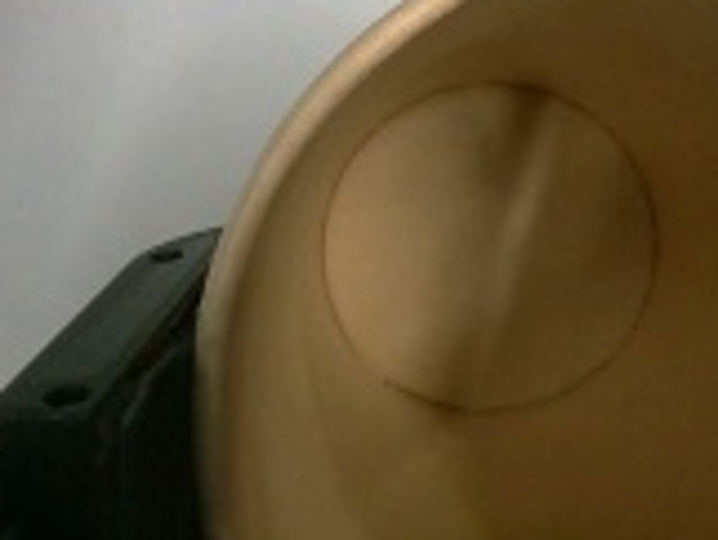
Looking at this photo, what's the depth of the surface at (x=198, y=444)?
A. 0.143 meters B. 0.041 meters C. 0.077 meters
C
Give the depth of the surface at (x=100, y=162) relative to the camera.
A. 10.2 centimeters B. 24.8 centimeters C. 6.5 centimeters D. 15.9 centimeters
D
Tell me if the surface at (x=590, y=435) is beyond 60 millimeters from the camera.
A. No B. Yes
B
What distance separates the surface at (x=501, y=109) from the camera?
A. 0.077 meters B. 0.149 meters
B
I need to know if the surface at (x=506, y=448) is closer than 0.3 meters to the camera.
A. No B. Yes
B
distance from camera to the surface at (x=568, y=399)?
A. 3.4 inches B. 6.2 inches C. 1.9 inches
B
